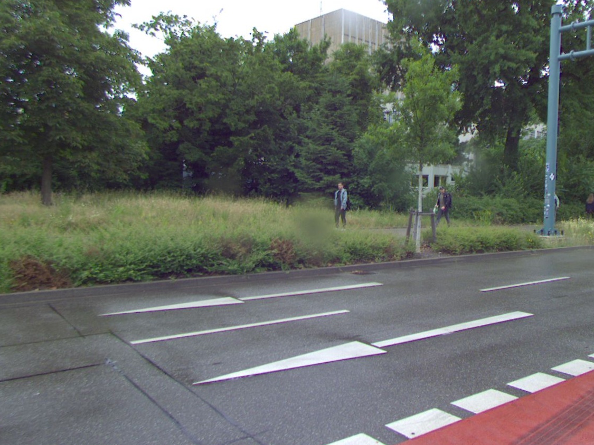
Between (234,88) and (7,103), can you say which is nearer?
(7,103)

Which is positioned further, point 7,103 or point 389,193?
point 389,193

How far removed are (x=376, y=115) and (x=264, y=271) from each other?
16.9 metres

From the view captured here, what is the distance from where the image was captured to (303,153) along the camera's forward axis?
25402mm

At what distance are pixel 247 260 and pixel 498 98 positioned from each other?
27.1 metres

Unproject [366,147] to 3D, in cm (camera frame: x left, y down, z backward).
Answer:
(-330, -337, -2431)

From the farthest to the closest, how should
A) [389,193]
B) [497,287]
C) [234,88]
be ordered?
[234,88] → [389,193] → [497,287]

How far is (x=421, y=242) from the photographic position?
14.5 meters

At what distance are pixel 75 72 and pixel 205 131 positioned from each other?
359 inches

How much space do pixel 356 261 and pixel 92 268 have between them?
18.6 ft

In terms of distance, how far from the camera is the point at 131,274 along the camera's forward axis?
28.8 ft

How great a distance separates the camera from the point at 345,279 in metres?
9.98

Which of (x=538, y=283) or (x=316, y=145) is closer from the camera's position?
(x=538, y=283)

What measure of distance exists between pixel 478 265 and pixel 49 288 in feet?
28.8

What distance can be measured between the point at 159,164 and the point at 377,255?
63.7 ft

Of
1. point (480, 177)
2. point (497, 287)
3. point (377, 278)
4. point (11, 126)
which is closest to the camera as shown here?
point (497, 287)

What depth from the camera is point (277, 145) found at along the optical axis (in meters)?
29.9

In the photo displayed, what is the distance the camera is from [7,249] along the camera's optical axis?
26.1 feet

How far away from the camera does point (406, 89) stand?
1296cm

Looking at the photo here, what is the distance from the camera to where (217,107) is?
27713 millimetres

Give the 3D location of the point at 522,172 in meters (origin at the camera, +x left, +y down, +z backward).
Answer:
(-13.18, -2.80, -29.92)

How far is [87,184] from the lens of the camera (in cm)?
2535

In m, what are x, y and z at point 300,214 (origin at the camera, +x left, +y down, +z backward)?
(-0.14, -0.31, -21.03)
